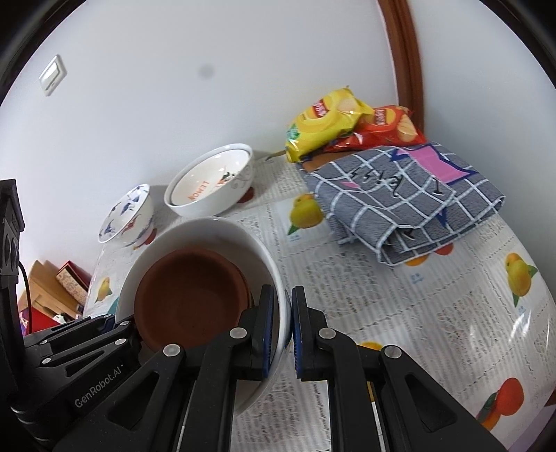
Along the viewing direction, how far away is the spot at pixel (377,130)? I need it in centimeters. 33 centimeters
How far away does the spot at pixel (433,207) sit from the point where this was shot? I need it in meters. 0.22 meters
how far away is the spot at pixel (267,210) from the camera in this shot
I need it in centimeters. 34 centimeters
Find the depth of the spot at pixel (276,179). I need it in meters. 0.41 meters
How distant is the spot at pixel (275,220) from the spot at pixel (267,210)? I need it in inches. 1 inch
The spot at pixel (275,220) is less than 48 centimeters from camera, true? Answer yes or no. yes
